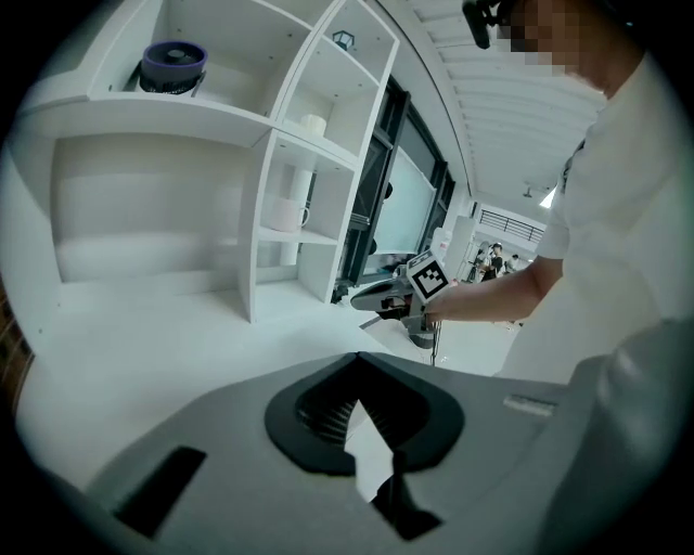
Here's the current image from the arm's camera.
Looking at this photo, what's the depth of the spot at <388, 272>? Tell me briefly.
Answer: The spot at <388, 272> sits about 2.44 m away.
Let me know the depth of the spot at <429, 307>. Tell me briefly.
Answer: I'd estimate 0.29 m.
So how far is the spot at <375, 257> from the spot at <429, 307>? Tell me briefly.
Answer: Looks like 1.87 m.
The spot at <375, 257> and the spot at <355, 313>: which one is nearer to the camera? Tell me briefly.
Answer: Looks like the spot at <355, 313>.
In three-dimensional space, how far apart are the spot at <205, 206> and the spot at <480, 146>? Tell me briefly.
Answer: Somewhere around 3.46 m.
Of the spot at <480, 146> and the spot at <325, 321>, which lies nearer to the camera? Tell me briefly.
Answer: The spot at <325, 321>, it seems.
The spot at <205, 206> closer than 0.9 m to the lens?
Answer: yes
